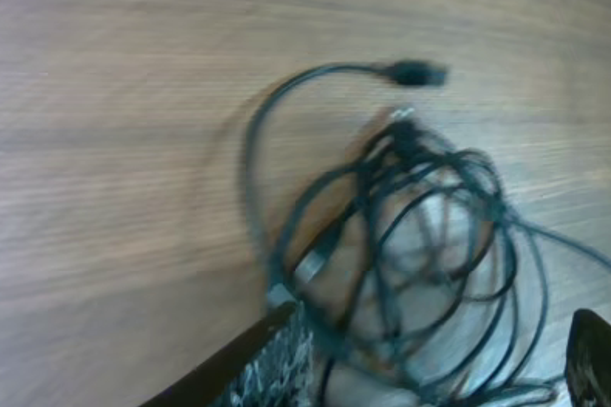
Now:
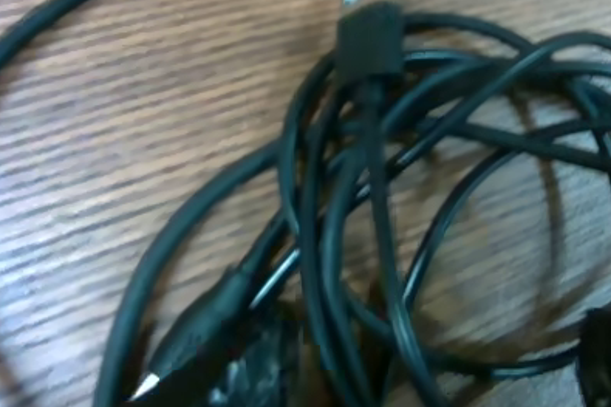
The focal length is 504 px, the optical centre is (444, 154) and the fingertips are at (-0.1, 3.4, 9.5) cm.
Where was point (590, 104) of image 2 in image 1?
[467, 179]
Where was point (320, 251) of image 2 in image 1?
[373, 211]
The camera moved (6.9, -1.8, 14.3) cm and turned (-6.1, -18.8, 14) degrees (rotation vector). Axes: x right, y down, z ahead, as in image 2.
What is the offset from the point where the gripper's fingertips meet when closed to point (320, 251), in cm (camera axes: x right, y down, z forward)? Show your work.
Same point in image 1: (373, 211)
Lens distortion: small
Corrected for the turn = (373, 211) rotated by (6.1, 18.8, -14) degrees = (548, 153)
Disparity in x = 548 - 320 = 228 px
Pixels from centre = 548 - 444 = 104 px
Depth = (focal length · move right - pixels from centre · move ahead) / disparity = (504 · 6.9 - 104 · 14.3) / 228 = (3477.6 - 1487.2) / 228 = 1990.4 / 228 = 8.7 cm
Right of the camera = (x - centre x) · depth / focal length = (320 - 444) · 8.7 / 504 = -2.1 cm
Down from the camera = (y - centre y) · depth / focal length = (251 - 154) · 8.7 / 504 = 1.7 cm
From the fingertips = (right, down, depth) - fingertips = (-2.1, 1.7, 8.7) - (-0.1, 3.4, 9.5) = (-2.0, -1.7, -0.8) cm
Between the fingers? no
